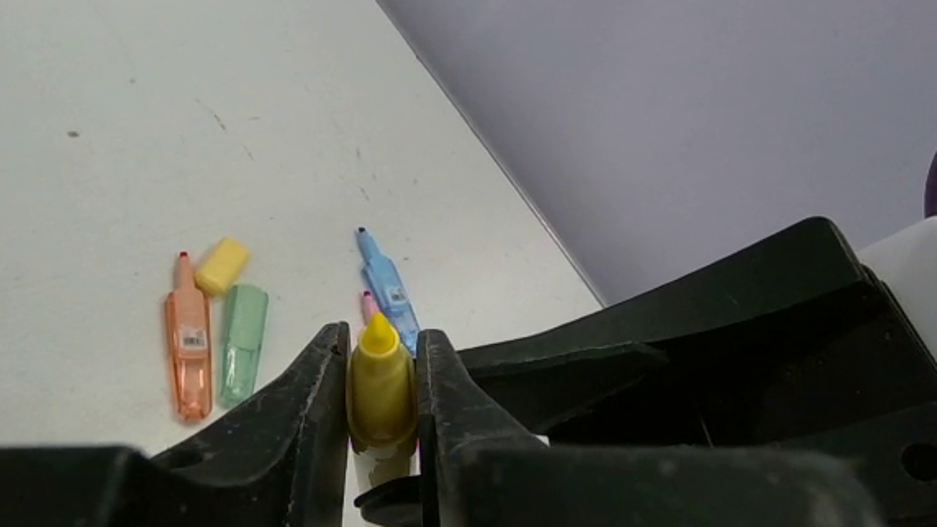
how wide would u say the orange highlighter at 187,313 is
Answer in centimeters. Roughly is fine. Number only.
2
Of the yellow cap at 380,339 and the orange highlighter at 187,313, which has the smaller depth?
yellow cap
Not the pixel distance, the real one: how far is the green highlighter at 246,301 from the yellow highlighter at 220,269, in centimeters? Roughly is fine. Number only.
3
